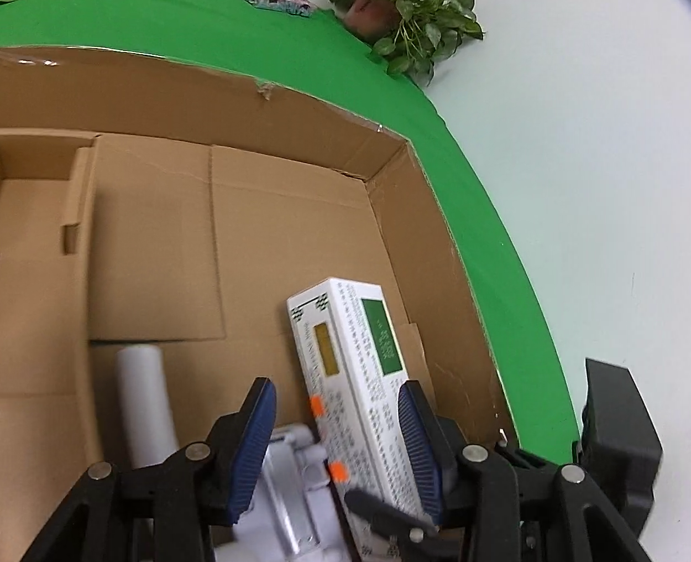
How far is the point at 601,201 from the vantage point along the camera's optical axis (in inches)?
19.33

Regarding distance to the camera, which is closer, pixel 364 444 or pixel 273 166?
pixel 364 444

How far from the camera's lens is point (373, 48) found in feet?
2.194

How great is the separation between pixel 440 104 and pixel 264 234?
29.31 inches

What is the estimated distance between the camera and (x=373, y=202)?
0.356 metres

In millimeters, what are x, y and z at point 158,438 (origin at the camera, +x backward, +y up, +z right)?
(-131, -74, -90)

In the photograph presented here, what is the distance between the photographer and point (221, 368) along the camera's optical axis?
19.3 centimetres

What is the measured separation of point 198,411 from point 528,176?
0.709 meters

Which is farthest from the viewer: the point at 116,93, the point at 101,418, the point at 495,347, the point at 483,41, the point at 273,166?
the point at 483,41

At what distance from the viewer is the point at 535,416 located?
1.361 ft

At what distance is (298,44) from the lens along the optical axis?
504 mm

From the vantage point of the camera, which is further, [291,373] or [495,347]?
[495,347]

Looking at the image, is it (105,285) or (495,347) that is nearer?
(105,285)

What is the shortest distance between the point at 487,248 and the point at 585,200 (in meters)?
0.243

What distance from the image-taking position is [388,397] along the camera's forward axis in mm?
199

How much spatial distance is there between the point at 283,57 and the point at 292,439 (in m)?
0.525

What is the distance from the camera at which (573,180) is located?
0.533 m

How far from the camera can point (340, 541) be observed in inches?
6.42

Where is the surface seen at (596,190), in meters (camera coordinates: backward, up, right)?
(-0.496, 0.180, 0.477)

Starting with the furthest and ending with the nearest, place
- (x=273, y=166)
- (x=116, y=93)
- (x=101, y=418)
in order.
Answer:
(x=273, y=166) → (x=116, y=93) → (x=101, y=418)

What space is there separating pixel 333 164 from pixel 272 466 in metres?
0.273

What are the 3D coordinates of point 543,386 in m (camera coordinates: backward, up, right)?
(-0.469, -0.169, 0.329)

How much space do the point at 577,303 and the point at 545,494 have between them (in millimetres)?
622
